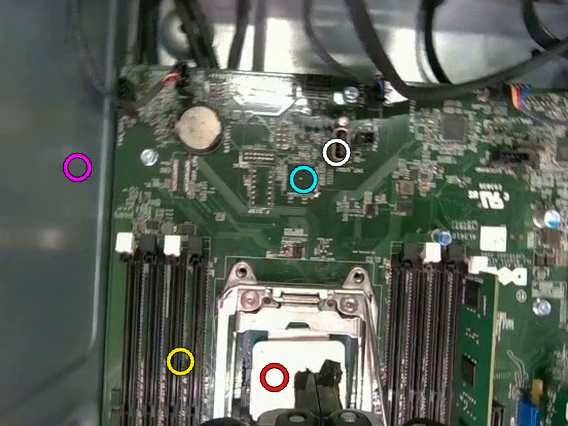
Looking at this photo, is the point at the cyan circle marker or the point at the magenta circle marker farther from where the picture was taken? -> point at the cyan circle marker
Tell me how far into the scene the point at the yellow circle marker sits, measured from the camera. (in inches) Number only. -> 7.6
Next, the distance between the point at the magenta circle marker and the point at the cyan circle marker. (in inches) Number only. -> 3.9
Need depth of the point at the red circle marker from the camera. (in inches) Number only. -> 7.4
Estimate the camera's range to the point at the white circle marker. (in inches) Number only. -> 7.4
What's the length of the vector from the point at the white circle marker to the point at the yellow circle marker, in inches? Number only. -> 4.9
